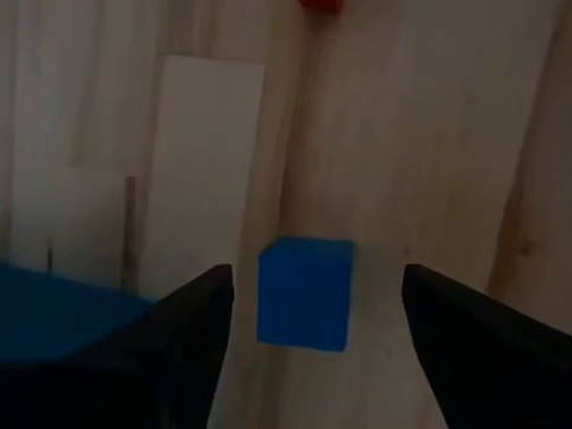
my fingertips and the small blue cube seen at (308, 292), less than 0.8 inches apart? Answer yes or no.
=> Yes
